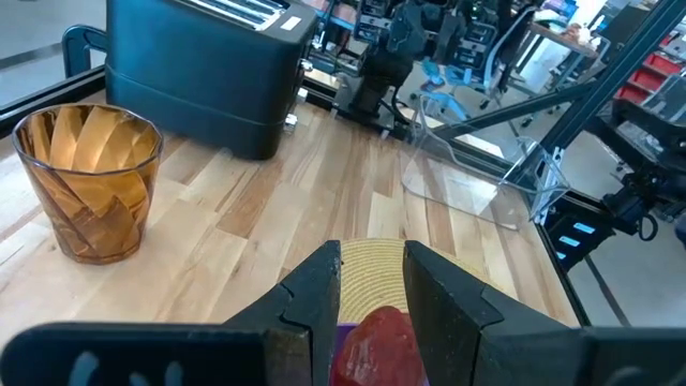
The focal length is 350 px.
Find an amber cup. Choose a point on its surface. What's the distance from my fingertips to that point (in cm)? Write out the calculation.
Where the fingertips would meet: at (377, 257), depth: about 11.0 cm
Amber cup: at (87, 145), depth: about 29.3 cm
Forward = object depth - fingertip depth = 29.3 - 11.0 = 18.3 cm
Right of the fingertips: about -23.0 cm
Down from the fingertips: about -6.3 cm
Straight-line distance = sqrt(forward^2 + right^2 + down^2) = sqrt(18.3^2 + (-23.0)^2 + (-6.3)^2) = 30.1 cm
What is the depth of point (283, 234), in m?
0.409
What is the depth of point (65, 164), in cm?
28.6
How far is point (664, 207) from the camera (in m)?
0.716
